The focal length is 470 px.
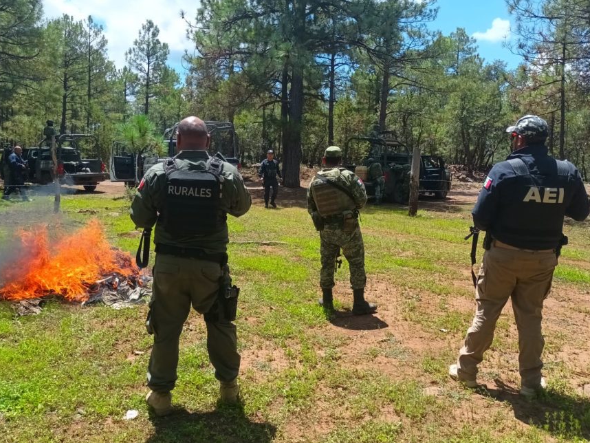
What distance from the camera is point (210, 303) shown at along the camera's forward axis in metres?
3.01

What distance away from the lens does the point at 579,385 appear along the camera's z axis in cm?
378

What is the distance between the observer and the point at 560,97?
60.3 feet

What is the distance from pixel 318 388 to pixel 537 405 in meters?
1.55

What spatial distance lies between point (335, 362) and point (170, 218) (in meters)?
2.00

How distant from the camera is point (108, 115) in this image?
127ft

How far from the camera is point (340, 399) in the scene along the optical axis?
11.2 feet

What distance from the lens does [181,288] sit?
2.93 metres

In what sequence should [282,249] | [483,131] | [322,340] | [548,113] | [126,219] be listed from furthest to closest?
[483,131] → [548,113] → [126,219] → [282,249] → [322,340]

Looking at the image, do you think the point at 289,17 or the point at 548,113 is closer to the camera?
the point at 289,17

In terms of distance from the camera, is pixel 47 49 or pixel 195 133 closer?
pixel 195 133

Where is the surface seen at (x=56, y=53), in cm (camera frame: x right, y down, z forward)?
(-1098, -771, 2092)

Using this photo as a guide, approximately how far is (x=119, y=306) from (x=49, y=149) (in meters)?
14.7

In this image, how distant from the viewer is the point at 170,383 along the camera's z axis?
3.01 meters

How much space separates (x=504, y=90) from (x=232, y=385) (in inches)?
1456

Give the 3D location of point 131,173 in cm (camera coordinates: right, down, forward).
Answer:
(-710, -208, 2001)

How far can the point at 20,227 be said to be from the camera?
6533mm

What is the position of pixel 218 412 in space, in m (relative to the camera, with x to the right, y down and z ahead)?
(-0.52, 1.28, 3.15)

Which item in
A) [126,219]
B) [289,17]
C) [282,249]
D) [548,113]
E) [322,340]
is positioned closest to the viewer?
[322,340]

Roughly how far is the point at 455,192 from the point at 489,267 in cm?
2154

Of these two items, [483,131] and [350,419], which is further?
[483,131]

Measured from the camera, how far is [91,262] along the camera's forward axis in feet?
17.9

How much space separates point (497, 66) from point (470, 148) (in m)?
8.24
